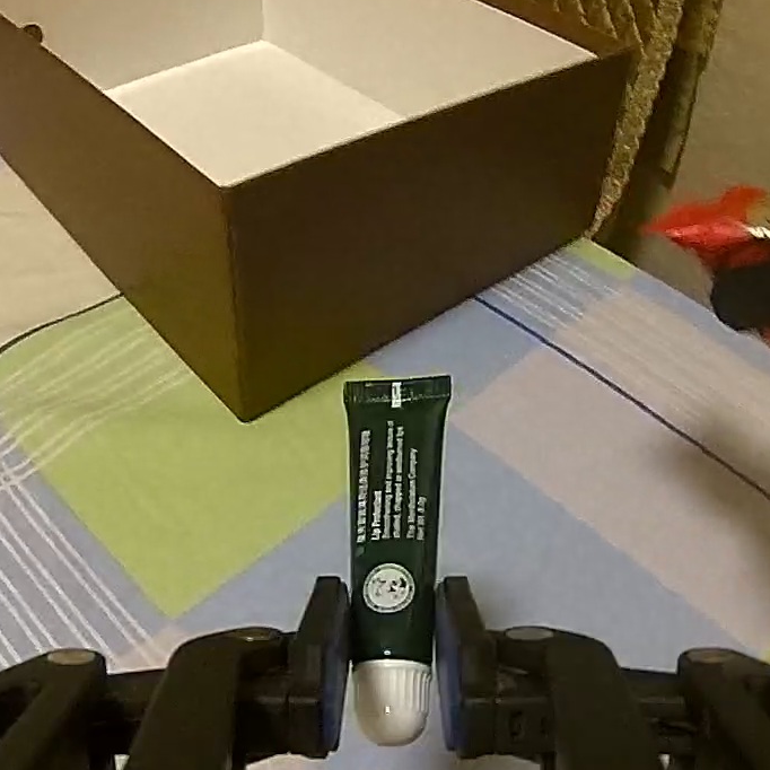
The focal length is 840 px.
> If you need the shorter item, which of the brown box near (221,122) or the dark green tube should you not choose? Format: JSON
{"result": "the brown box"}
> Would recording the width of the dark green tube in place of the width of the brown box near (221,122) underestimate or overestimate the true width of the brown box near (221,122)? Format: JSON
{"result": "underestimate"}
